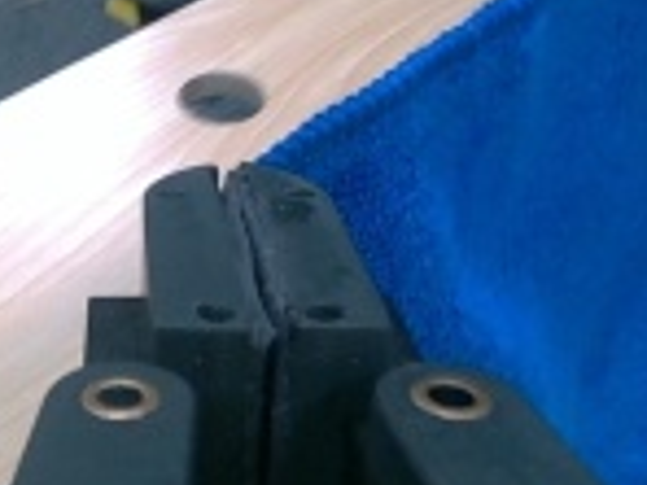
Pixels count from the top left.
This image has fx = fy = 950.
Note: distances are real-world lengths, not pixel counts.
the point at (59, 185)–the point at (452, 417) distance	42.8 cm
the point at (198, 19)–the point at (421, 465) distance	55.6 cm
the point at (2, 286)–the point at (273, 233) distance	35.5 cm
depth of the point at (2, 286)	42.1 cm
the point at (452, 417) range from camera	7.4 cm
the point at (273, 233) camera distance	9.7 cm
